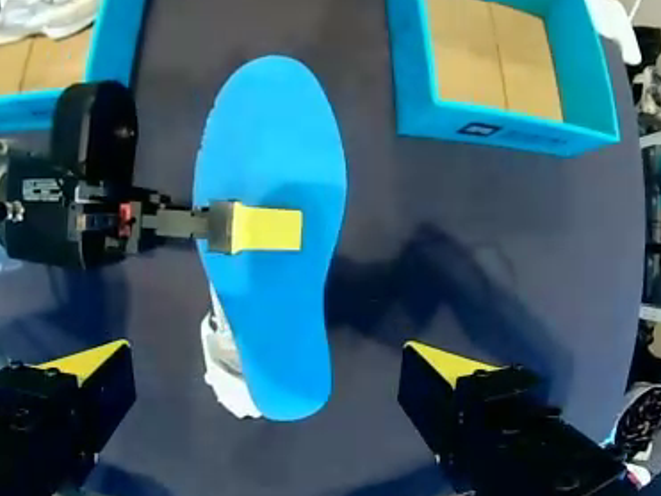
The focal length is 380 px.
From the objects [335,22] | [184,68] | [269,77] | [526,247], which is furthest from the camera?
[526,247]

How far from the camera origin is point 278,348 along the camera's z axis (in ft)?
0.764

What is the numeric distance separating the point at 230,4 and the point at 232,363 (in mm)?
523

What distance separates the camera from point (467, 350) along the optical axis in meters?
0.574

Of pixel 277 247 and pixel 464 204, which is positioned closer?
pixel 277 247

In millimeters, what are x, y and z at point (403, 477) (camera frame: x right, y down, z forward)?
(143, 401, 565)

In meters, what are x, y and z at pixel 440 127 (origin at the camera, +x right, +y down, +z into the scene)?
(0.158, -0.162, 0.489)

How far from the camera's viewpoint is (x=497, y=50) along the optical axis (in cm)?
56.5

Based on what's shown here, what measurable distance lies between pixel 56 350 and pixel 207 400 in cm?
25.7

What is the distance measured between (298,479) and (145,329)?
1.133 ft

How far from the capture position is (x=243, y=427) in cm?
51.6

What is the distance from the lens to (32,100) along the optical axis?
1.062ft

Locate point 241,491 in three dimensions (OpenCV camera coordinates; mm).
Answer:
(-128, 409, 518)

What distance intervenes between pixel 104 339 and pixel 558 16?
38.92 inches

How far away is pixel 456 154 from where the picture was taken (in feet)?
1.831

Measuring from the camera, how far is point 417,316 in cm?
55.5

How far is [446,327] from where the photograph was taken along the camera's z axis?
564 millimetres

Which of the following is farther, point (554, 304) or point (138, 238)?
point (554, 304)

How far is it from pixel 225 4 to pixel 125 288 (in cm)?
46.9

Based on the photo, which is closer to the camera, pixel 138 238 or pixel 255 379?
pixel 138 238

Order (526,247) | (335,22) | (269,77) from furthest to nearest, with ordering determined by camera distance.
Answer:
(526,247), (335,22), (269,77)

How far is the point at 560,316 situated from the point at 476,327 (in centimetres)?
20.1

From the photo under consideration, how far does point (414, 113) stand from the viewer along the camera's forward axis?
1.541 feet
